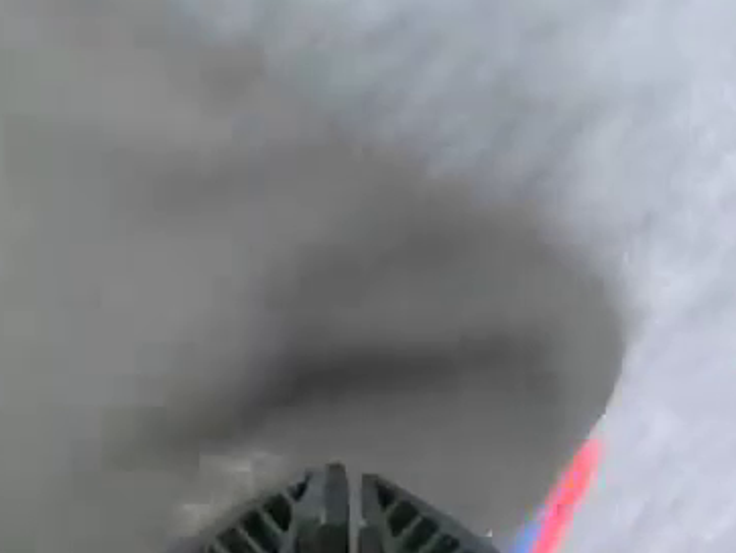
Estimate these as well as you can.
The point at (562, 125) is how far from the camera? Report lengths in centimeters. 28.3
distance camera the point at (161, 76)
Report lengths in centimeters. 25.1
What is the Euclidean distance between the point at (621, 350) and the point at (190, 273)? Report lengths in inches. 5.3
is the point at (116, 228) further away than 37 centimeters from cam no
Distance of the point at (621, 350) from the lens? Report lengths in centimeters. 28.3
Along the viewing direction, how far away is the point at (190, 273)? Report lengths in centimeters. 24.6
